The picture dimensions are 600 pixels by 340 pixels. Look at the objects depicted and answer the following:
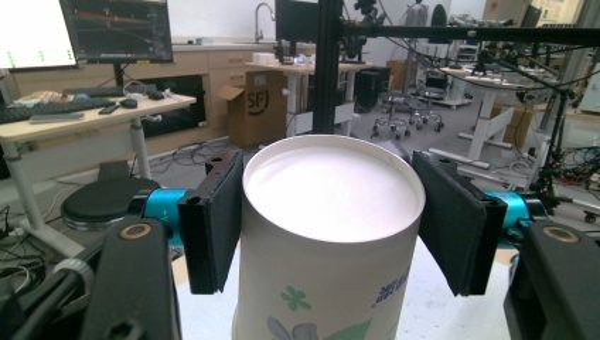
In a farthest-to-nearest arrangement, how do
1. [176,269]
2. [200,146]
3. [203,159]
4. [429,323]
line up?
[200,146] > [203,159] > [176,269] > [429,323]

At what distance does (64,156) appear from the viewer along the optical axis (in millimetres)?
1533

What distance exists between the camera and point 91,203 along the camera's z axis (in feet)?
3.374

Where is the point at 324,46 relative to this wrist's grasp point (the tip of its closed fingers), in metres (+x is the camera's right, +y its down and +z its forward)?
(0.096, -0.542, 1.213)

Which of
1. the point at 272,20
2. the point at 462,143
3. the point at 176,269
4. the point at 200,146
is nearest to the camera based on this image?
the point at 176,269

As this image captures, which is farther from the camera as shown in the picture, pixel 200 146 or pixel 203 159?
pixel 200 146

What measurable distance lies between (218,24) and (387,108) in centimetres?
242.4

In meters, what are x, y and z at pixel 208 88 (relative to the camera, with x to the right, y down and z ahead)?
(-0.815, -0.722, 2.734)

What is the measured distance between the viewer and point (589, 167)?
2.196m

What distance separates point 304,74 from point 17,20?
148.5cm

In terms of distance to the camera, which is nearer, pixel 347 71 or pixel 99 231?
pixel 99 231

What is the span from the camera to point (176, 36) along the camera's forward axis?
2.628 m

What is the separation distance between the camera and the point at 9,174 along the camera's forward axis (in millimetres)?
1990

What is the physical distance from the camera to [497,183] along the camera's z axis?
6.971ft

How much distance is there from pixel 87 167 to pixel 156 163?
0.456 m

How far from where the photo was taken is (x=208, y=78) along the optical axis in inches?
106.50

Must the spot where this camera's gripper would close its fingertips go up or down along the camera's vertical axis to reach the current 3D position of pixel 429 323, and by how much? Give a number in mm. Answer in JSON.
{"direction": "down", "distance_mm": 190}

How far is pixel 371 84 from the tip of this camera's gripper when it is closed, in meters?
4.237

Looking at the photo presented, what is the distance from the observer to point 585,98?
4.345 m

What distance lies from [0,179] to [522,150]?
13.474 ft

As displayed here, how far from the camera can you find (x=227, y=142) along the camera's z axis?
2.883 m

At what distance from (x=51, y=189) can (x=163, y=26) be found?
1283mm

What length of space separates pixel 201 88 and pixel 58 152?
1384 mm

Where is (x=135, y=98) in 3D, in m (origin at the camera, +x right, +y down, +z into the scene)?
(-0.789, -0.340, 1.461)

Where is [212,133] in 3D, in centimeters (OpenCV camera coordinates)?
(-82.3, -33.7, 289.8)

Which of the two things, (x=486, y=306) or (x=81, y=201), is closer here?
(x=486, y=306)

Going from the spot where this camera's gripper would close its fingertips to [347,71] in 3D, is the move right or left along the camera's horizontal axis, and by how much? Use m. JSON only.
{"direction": "right", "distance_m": 0.381}
